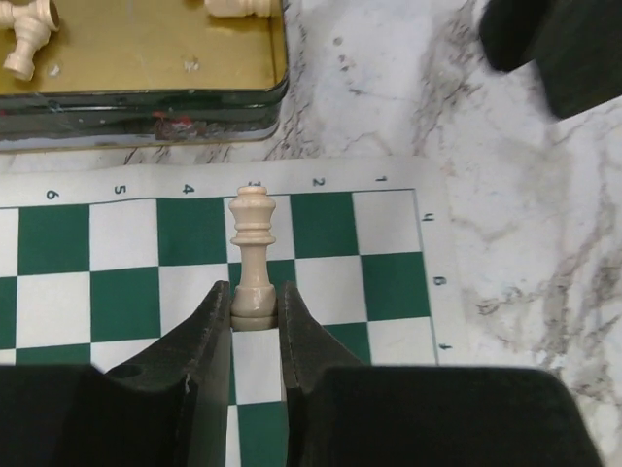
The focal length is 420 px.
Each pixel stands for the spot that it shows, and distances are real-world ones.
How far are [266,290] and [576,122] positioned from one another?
25.4 cm

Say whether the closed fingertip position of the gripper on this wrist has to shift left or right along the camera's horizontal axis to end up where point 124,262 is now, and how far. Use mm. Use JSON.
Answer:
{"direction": "left", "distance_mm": 80}

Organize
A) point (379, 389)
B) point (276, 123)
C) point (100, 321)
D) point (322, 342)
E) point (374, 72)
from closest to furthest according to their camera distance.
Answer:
1. point (379, 389)
2. point (322, 342)
3. point (100, 321)
4. point (276, 123)
5. point (374, 72)

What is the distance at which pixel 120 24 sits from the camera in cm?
24.1

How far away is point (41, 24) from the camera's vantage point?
0.715ft

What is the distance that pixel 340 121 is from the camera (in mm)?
257

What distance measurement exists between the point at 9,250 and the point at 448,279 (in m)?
0.241

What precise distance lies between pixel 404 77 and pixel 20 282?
0.251m

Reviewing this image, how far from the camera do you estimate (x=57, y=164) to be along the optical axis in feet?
0.729

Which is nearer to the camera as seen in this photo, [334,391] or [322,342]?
[334,391]

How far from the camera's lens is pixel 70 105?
0.184m

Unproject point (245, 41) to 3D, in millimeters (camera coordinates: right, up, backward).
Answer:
(-40, 116, -252)

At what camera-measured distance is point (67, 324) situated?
206mm

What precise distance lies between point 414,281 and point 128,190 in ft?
0.548

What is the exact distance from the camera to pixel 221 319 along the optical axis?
0.106 meters

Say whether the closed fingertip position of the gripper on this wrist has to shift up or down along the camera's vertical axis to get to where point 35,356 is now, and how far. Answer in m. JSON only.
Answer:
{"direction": "down", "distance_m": 0.042}

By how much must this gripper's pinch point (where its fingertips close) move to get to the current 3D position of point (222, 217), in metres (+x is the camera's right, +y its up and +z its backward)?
(-0.030, 0.029, -0.083)

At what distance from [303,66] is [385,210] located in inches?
4.00

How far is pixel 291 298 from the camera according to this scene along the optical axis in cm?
12.4

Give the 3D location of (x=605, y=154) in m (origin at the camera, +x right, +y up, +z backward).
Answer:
(0.189, 0.051, -0.285)

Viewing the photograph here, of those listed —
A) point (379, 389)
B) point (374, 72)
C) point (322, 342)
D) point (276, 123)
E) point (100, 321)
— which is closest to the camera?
point (379, 389)

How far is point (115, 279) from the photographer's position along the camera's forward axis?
0.703ft

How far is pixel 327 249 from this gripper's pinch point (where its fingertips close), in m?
0.096

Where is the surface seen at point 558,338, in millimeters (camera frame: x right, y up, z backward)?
(143, -61, -254)

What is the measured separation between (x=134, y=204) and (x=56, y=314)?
6.9cm

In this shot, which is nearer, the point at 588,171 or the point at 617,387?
the point at 617,387
